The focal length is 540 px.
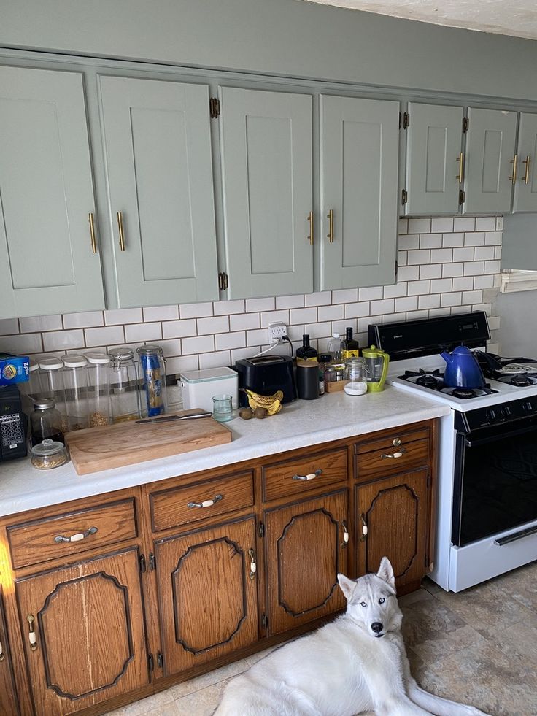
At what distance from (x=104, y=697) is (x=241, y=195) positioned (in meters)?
1.91

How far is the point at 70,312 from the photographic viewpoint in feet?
6.31

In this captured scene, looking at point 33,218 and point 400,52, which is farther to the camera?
point 400,52

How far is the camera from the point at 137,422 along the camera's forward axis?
2164 mm

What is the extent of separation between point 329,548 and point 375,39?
2105 mm

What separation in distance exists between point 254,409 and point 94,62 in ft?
4.63

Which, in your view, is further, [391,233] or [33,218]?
[391,233]

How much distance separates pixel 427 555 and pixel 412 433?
622 millimetres

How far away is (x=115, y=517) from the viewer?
181 cm

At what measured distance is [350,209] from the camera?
2.37 m

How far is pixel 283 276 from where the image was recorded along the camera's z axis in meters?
2.28

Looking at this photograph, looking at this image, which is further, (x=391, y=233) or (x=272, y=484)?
(x=391, y=233)

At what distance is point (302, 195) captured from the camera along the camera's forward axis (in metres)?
2.25

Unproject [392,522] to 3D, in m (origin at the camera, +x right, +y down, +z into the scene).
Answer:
(0.55, 0.73, 2.39)

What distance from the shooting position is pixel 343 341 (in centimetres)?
286

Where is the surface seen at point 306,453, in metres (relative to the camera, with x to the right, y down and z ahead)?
(0.15, 0.38, 2.13)

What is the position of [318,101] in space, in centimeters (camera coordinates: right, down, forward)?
(20, -105, 221)

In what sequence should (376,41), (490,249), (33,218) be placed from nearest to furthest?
1. (33,218)
2. (376,41)
3. (490,249)

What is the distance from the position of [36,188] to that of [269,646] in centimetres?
197

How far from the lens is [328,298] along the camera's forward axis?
2.81m

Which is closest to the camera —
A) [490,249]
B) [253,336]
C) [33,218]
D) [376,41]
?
[33,218]

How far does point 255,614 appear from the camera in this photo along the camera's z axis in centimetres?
212

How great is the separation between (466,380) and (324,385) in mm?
676
